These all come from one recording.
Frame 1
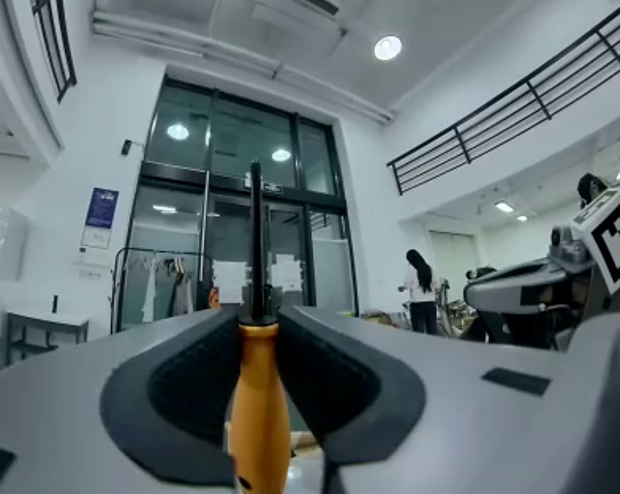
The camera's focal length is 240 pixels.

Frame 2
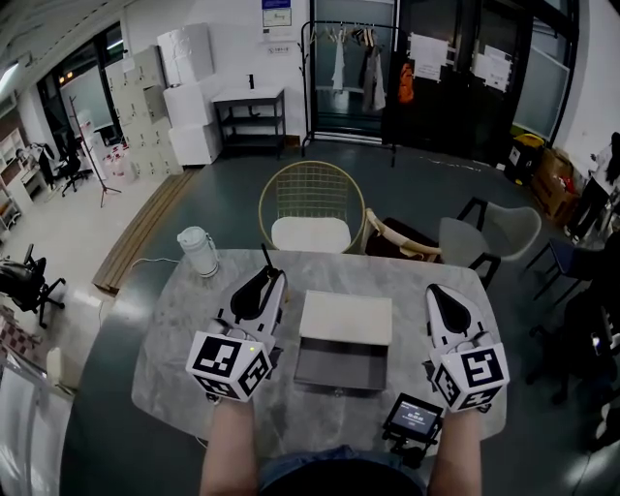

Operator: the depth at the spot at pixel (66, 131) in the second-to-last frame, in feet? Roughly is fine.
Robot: ~5 ft.
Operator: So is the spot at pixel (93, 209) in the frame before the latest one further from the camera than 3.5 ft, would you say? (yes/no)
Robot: Yes.
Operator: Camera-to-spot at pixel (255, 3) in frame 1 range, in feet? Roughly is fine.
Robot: ~8 ft.
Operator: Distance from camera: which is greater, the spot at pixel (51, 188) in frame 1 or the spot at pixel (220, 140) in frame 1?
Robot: The spot at pixel (220, 140) in frame 1.
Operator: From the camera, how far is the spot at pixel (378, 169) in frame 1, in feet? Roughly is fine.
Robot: ~16 ft.
